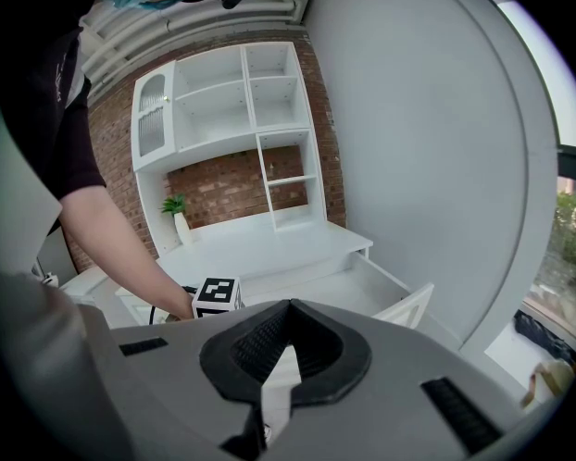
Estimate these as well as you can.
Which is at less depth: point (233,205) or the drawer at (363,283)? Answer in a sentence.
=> When point (233,205) and the drawer at (363,283) are compared by distance to the camera, the closer is the drawer at (363,283).
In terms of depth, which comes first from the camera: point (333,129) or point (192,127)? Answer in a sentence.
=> Of point (333,129) and point (192,127), the shallower in depth is point (192,127).
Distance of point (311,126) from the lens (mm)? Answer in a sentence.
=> In camera coordinates, point (311,126) has a depth of 628 mm.
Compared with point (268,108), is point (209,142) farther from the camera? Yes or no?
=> no
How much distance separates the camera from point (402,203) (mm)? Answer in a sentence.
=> From the viewpoint of this photo, point (402,203) is 559 mm away.
